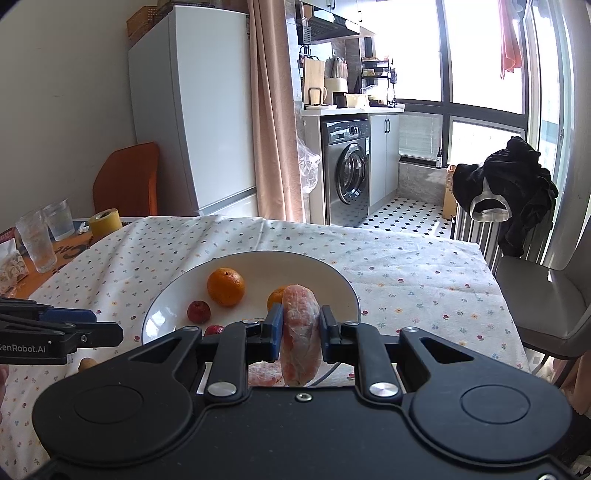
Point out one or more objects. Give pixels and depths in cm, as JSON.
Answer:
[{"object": "orange chair", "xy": [126, 177], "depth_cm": 104.5}]

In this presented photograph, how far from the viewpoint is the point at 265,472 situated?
0.034 metres

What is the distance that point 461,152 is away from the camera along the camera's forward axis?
2271mm

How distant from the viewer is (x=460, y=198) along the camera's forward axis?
3.194 ft

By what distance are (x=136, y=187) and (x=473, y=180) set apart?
4.585 ft

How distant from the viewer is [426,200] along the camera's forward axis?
2.603 m

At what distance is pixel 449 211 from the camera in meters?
2.159

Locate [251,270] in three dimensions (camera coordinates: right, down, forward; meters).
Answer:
(-0.062, 0.033, 0.325)

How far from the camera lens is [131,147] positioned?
1.093 metres

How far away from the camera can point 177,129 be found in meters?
0.929

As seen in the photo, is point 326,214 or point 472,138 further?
point 472,138

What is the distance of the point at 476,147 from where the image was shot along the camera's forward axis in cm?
214.7

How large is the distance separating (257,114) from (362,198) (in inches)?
46.77

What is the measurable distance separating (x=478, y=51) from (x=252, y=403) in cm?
283.4

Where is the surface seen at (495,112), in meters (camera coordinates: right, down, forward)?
(1.740, -1.186, 1.830)

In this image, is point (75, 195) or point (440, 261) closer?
point (440, 261)

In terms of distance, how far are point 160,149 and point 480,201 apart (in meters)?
1.354
